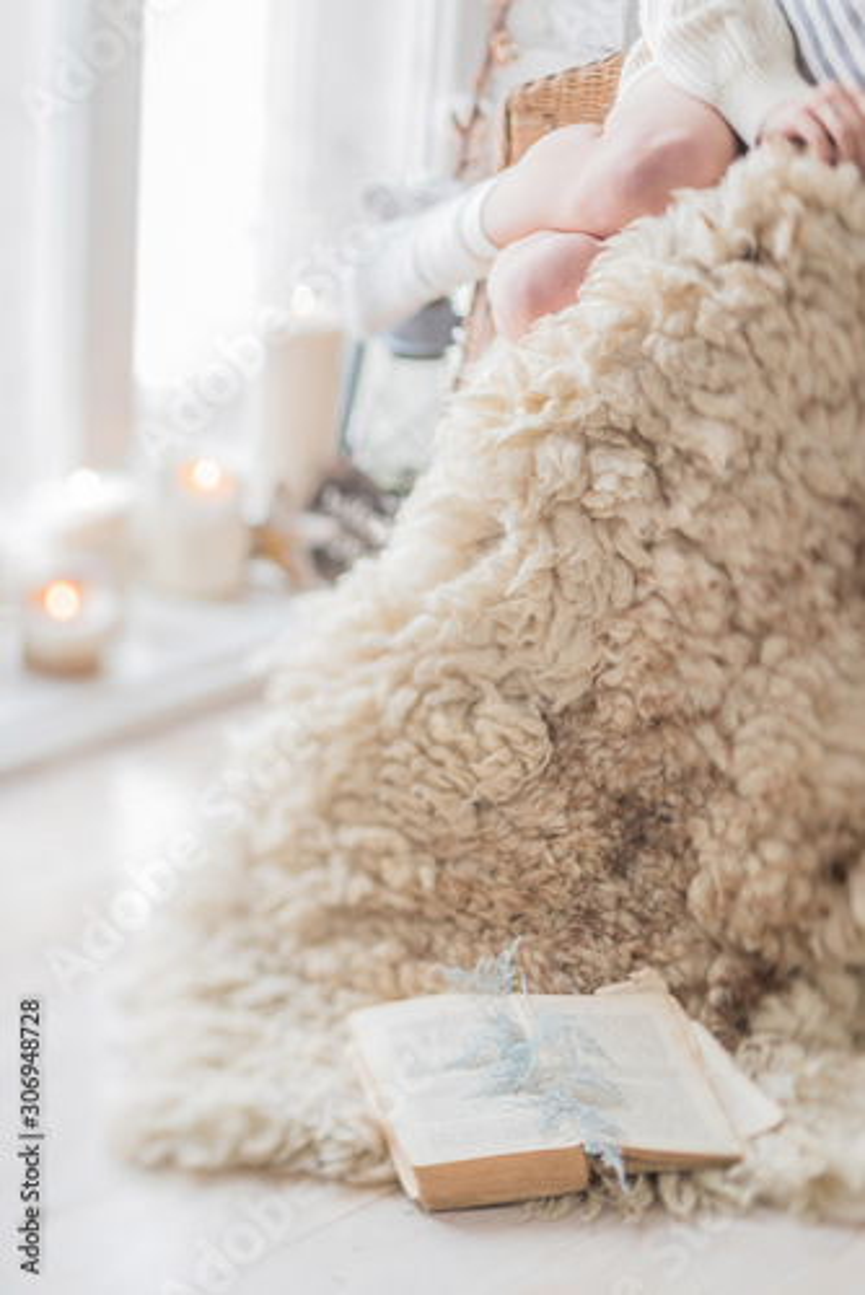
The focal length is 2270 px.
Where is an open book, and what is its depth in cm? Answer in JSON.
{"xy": [532, 1125], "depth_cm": 144.8}
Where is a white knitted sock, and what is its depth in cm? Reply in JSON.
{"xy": [423, 262], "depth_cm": 161.3}
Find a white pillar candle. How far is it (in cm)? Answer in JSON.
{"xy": [299, 402], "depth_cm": 233.4}
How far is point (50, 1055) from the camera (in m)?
1.654
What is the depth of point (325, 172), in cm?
219.2
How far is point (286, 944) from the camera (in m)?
1.628
